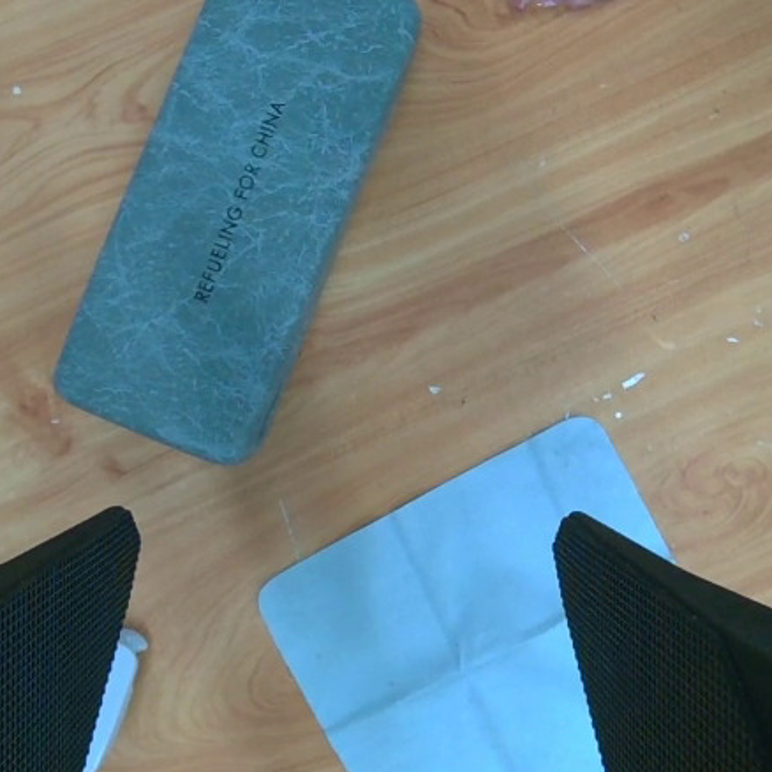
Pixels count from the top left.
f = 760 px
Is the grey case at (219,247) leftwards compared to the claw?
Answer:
Yes.
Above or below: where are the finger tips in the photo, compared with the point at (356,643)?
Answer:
Above.
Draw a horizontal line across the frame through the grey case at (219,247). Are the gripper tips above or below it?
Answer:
Below.
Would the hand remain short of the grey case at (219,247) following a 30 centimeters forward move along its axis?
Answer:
No.
